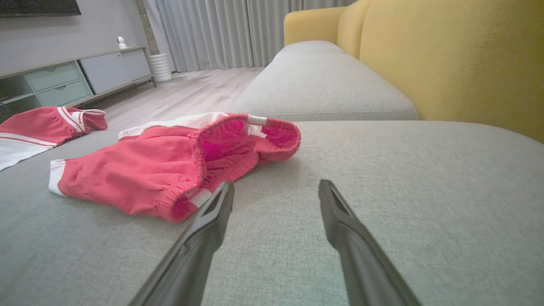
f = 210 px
The actual distance between the stretchy waist at <238, 145> and the spot at <213, 65> is close to 12.9 ft.
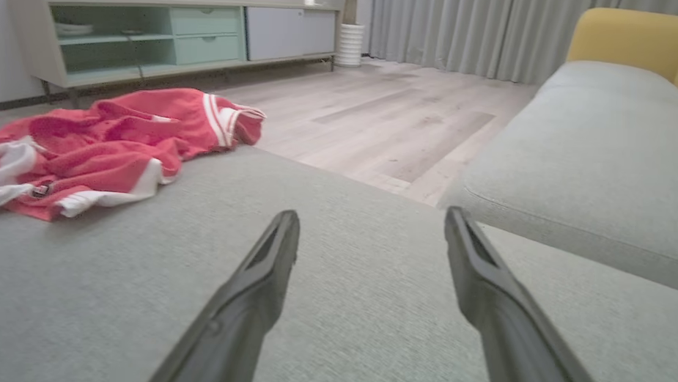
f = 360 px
The actual distance between the garment at <81, 150> and the TV cabinet at <169, 33> is close to 6.1 ft.
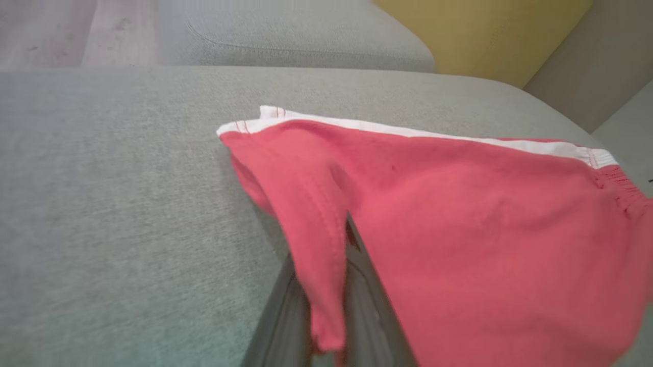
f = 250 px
The actual distance between the spot at <261, 104> and the spot at <93, 252> is close to 0.5 ft.
